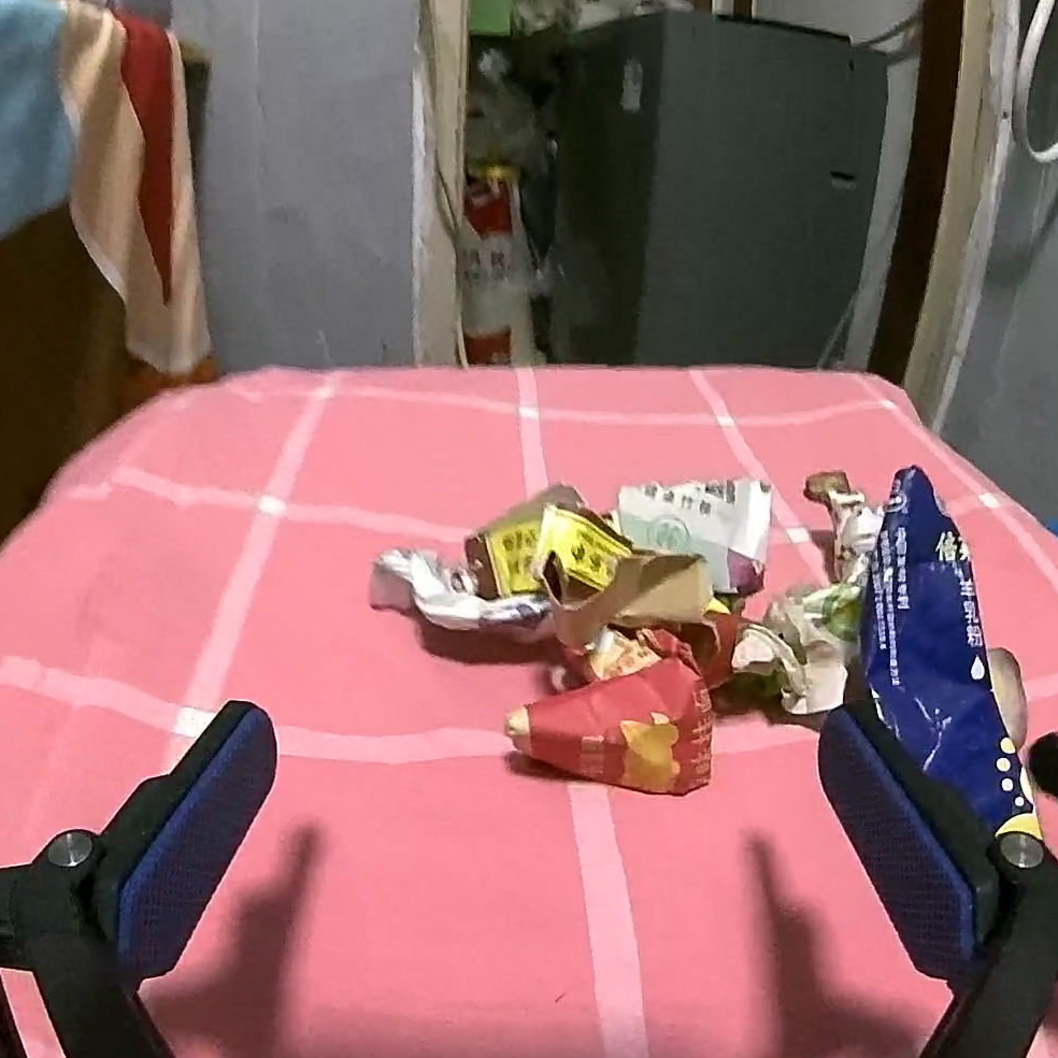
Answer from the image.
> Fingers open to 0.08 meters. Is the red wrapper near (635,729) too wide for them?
no
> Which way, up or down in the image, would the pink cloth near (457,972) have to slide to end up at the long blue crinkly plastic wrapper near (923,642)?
up
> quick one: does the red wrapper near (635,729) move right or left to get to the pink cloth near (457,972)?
left
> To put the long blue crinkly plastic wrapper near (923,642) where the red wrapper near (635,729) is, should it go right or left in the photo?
left
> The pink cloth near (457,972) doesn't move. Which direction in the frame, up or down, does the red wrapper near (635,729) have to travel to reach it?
down
